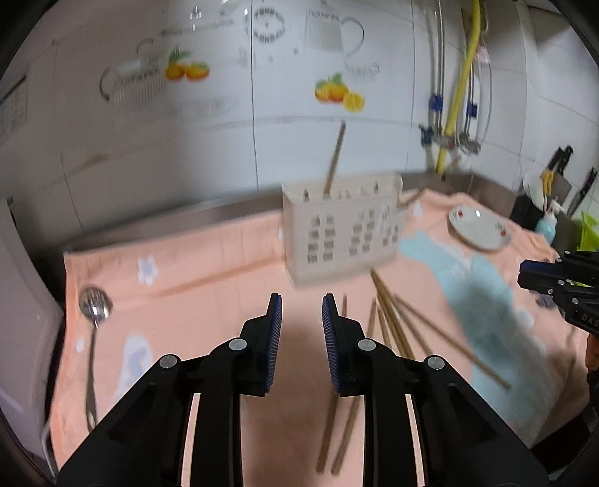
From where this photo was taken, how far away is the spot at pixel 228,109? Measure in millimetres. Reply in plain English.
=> The spot at pixel 228,109 has a depth from the camera of 280 mm.
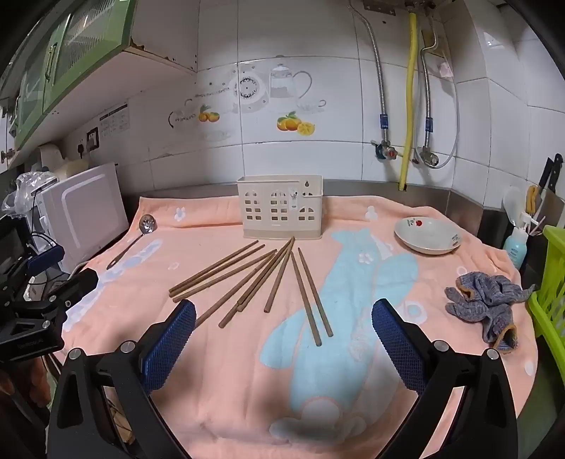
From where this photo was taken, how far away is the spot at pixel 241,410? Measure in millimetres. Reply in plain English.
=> The spot at pixel 241,410 has a depth from the camera of 175 mm.
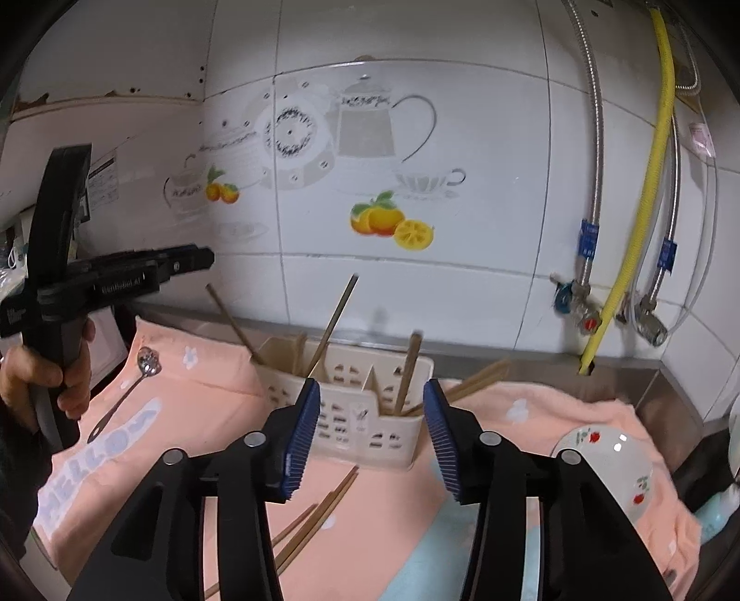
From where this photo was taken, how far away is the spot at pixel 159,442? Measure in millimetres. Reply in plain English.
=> The spot at pixel 159,442 has a depth from the camera of 320 mm.
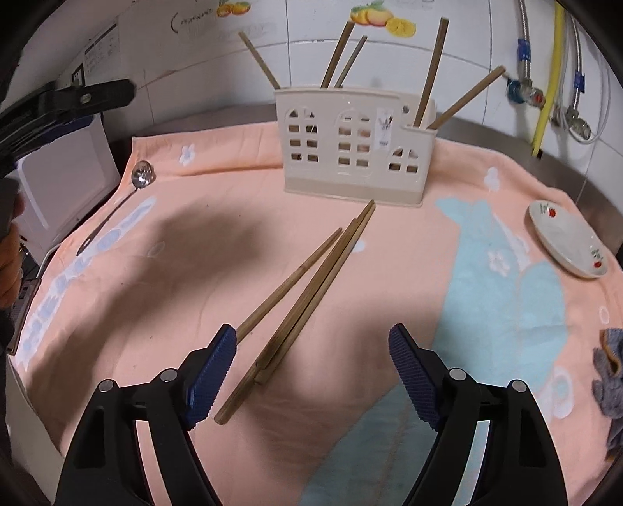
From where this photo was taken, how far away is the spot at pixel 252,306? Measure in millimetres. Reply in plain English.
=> The spot at pixel 252,306 has a depth from the camera of 192 mm.
